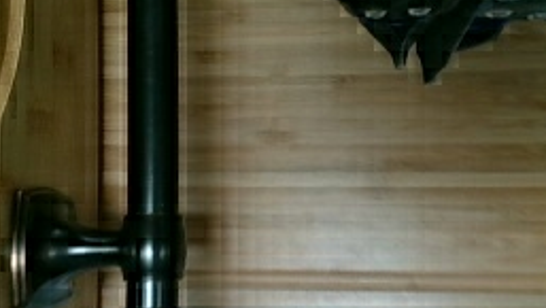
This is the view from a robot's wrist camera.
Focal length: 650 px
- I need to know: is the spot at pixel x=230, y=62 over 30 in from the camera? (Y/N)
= N.
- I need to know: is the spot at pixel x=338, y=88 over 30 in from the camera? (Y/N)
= N.
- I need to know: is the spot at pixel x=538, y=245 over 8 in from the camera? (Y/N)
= Y.
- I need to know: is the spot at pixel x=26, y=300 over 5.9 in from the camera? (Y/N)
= Y.
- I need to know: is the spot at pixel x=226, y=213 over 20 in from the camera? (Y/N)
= N.
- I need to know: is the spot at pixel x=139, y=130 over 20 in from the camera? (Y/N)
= N.
